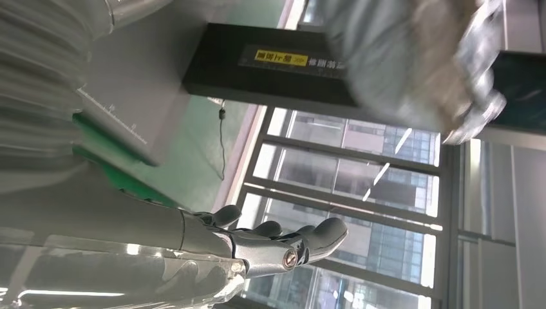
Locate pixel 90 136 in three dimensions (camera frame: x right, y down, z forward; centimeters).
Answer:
(-23.1, -2.8, 34.9)

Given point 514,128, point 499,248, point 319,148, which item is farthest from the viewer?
point 319,148

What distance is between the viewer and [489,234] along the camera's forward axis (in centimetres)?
220.5

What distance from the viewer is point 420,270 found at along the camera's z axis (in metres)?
2.321

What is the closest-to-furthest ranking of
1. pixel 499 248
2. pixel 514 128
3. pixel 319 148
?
1. pixel 514 128
2. pixel 499 248
3. pixel 319 148

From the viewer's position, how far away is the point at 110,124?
0.348m

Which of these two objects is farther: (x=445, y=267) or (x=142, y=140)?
(x=445, y=267)

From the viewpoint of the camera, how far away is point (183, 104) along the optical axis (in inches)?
19.25

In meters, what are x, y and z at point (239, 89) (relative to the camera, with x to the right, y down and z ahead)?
(-0.053, -0.113, 0.457)

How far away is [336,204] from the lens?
2.700 m

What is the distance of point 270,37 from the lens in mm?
483

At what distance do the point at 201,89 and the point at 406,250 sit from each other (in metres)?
2.503

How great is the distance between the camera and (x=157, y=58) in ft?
1.327

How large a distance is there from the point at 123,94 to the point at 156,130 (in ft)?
0.282

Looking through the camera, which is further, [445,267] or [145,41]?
[445,267]

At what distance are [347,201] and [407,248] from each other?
65.3 cm

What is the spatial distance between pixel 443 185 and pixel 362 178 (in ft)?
2.355

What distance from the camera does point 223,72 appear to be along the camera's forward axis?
47.3 cm

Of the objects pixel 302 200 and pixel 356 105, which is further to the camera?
pixel 302 200

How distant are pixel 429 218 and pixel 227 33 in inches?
102.28

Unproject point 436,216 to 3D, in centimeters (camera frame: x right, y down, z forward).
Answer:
(147.0, 52.5, 246.4)

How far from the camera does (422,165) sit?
269.5cm

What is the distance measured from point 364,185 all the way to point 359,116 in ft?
8.065
